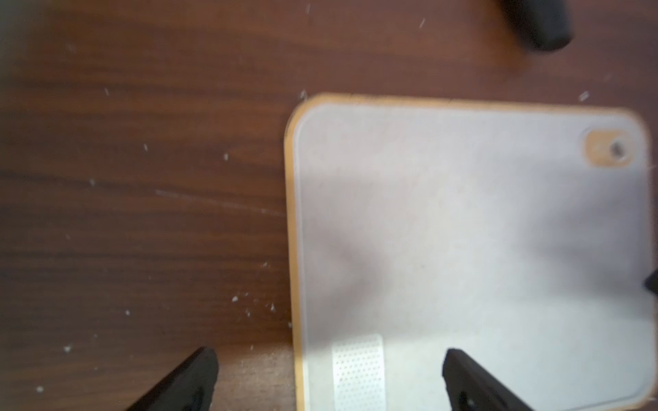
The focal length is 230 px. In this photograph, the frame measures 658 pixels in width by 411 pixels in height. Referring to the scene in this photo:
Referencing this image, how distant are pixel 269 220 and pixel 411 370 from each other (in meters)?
0.115

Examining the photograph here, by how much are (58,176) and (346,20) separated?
0.173 meters

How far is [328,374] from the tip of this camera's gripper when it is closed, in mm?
45

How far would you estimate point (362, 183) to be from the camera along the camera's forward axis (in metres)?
0.134

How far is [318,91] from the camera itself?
134 millimetres

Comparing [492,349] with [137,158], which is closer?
[137,158]

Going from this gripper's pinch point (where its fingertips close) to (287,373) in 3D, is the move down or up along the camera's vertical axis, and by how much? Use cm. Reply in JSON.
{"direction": "down", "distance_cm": 3.1}

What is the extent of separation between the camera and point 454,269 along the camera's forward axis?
0.140 m

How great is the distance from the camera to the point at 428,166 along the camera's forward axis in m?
0.140

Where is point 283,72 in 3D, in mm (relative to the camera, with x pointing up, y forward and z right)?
(77, 131, -26)

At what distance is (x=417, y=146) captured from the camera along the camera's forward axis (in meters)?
0.139

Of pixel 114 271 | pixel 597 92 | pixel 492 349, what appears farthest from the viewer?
pixel 597 92

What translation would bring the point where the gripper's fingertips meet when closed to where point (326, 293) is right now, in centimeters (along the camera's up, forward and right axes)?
(1.0, 3.4, -0.1)

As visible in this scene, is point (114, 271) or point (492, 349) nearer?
point (114, 271)

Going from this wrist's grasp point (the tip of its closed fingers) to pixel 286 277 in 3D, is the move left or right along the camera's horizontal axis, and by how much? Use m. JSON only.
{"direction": "left", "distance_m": 0.024}

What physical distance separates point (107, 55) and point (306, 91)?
0.336 ft

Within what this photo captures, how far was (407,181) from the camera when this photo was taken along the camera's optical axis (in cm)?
13.7

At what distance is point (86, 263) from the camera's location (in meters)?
0.115

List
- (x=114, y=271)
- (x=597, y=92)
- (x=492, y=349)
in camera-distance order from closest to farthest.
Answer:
(x=114, y=271)
(x=492, y=349)
(x=597, y=92)

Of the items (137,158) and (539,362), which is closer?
(137,158)

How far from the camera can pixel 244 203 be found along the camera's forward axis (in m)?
0.127

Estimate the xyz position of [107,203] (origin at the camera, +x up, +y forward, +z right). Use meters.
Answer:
(0.007, 0.117, -0.113)

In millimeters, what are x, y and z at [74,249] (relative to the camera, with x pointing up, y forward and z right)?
(-15, 114, -127)

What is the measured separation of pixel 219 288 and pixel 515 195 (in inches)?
7.36

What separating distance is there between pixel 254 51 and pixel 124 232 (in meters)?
0.114

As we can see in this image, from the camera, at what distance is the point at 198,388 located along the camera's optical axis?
79 mm

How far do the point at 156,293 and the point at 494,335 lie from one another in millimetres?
197
